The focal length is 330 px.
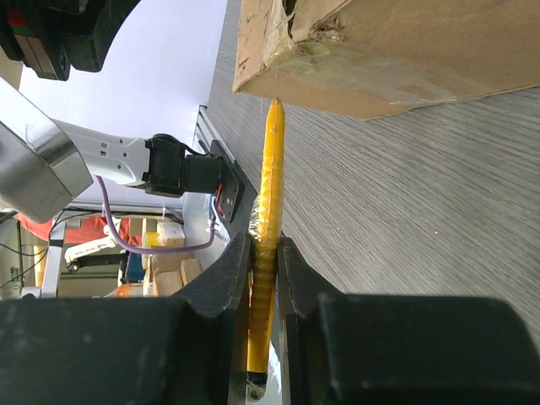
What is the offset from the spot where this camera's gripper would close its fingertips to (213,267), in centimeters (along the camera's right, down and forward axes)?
(-1.5, 0.2, -5.0)

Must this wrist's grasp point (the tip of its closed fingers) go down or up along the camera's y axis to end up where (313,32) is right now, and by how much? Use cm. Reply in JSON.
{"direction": "up", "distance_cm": 8.1}

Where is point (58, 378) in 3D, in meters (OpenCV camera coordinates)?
(-0.019, 0.016, 0.029)

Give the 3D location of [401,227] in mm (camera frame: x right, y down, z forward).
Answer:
(84, 16, 213)

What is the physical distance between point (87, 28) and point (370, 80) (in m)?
0.123

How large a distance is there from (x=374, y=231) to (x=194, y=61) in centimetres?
66.6

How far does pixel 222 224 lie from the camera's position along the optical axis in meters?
0.553

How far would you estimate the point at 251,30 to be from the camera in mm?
193

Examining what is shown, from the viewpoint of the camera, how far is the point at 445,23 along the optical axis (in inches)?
4.26

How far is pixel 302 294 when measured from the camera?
7.9cm

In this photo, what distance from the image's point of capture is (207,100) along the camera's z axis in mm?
810

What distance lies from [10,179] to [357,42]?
119mm

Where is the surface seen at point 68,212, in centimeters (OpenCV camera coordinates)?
(-48.6, 2.4, 78.5)

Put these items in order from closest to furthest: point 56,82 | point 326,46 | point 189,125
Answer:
point 326,46
point 56,82
point 189,125

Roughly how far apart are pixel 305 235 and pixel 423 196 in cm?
13.9

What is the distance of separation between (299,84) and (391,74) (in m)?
0.052

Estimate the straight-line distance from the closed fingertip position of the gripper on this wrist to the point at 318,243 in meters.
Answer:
0.157

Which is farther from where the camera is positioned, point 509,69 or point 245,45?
point 245,45

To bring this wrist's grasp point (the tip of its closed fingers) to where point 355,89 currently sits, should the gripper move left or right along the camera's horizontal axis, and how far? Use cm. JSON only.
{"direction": "right", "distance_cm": 4.9}

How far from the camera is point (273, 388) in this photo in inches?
13.85

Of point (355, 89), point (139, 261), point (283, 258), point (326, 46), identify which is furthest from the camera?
point (139, 261)

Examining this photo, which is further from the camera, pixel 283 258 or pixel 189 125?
pixel 189 125

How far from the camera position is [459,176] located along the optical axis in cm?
17.9

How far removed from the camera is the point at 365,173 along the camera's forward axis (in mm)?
248

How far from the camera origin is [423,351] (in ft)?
0.100

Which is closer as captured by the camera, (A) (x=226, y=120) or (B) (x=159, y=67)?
(A) (x=226, y=120)

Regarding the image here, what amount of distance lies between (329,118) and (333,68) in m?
0.147
